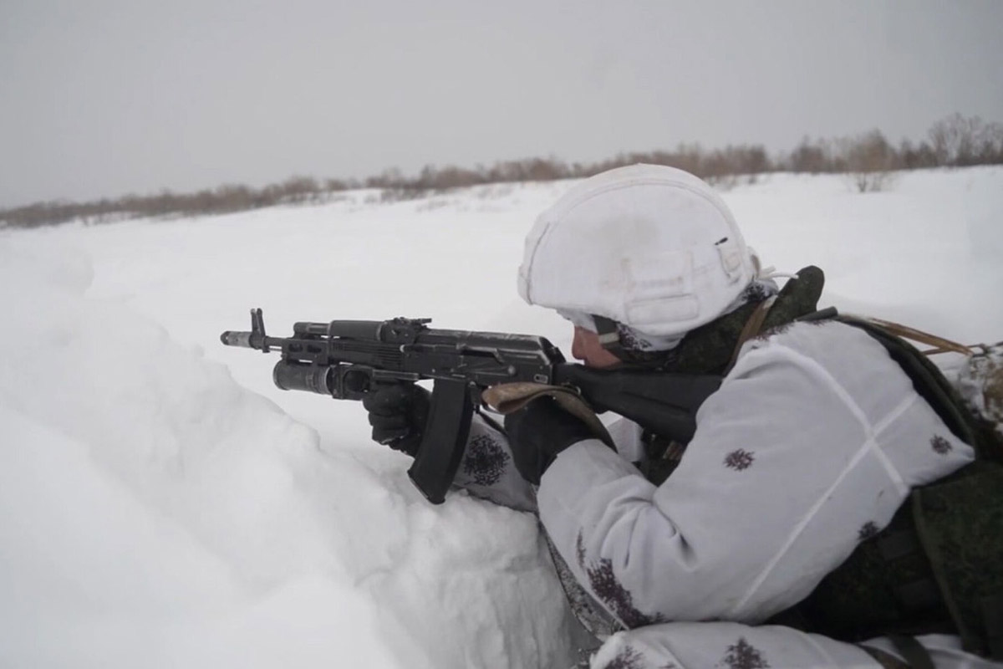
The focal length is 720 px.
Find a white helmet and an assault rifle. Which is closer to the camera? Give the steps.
White helmet: at (638, 251), depth ≈ 85.0 cm
Assault rifle: at (460, 377), depth ≈ 117.1 cm
Depths: 85.0 < 117.1
Closer to the camera: white helmet
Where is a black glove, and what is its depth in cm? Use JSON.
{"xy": [542, 436], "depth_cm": 95.7}
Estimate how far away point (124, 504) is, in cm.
84.5
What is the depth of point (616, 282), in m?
0.860
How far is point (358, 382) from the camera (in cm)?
134.6
